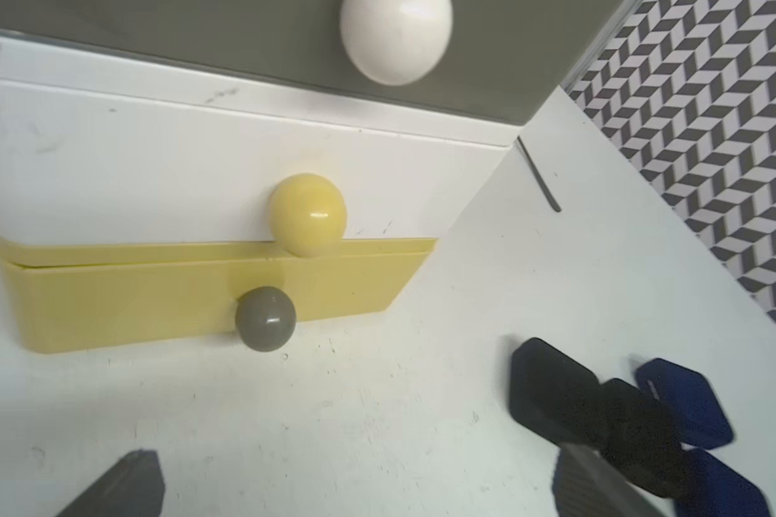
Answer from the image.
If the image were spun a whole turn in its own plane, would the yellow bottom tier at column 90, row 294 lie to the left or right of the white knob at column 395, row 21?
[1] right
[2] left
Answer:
2
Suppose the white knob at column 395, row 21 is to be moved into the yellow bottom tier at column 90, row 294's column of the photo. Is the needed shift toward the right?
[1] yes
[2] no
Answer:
2
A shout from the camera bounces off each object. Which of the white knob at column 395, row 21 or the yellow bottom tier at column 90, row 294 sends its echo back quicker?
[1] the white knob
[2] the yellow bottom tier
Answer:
1
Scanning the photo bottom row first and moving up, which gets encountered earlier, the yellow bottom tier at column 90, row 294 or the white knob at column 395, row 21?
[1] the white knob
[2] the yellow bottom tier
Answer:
2
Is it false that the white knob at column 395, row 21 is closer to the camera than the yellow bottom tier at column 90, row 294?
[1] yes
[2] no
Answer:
2
